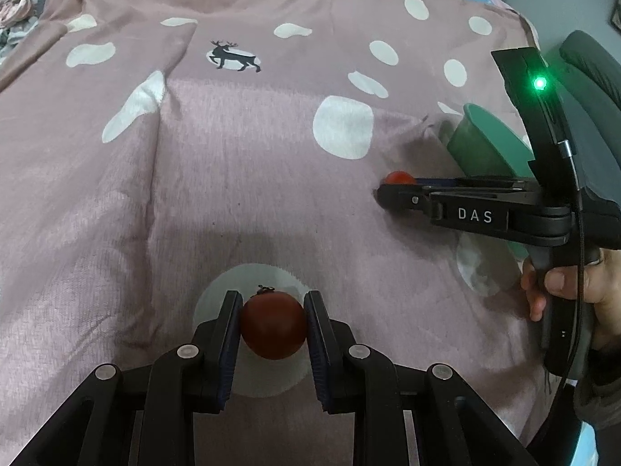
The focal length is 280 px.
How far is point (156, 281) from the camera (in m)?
0.12
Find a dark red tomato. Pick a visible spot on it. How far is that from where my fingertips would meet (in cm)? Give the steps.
Where the fingertips would meet: pixel (273, 299), depth ≈ 13.1 cm
Dark red tomato: pixel (272, 320), depth ≈ 10.2 cm
Ahead = object depth - fingertip depth = 10.2 - 13.1 = -2.9 cm
Right of the fingertips ≈ 0.0 cm
Down from the fingertips ≈ 0.1 cm
Total distance = √(ahead² + right² + down²) = √((-2.9)² + 0.0² + 0.1²) = 2.9 cm
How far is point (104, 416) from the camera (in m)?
0.05
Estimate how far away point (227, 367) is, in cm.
7.9
